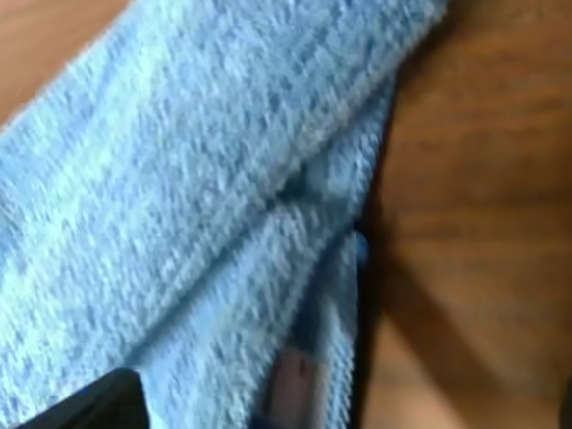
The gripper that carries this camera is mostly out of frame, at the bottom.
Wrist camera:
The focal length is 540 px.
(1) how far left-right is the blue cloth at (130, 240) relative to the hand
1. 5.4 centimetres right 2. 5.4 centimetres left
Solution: 2. 5.4 centimetres left
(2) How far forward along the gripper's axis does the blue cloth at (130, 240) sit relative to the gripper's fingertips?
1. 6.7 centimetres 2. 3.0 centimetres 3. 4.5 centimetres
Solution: 3. 4.5 centimetres
